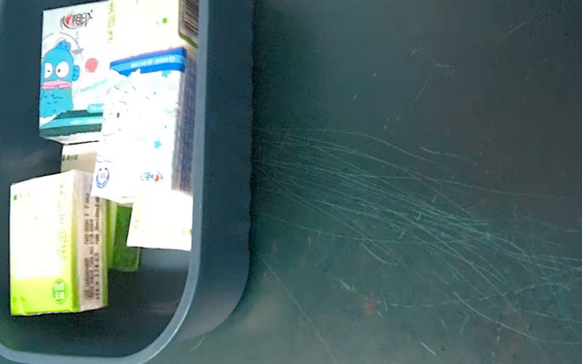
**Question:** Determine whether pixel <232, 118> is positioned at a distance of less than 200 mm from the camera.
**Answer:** No

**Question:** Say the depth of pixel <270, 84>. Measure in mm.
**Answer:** Around 293 mm

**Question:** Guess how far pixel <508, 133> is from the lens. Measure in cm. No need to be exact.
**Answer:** Around 23 cm

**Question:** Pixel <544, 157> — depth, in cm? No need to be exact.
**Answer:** Around 22 cm

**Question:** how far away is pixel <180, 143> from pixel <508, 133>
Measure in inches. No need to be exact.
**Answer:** Around 7 in

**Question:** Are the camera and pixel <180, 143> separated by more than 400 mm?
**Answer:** No

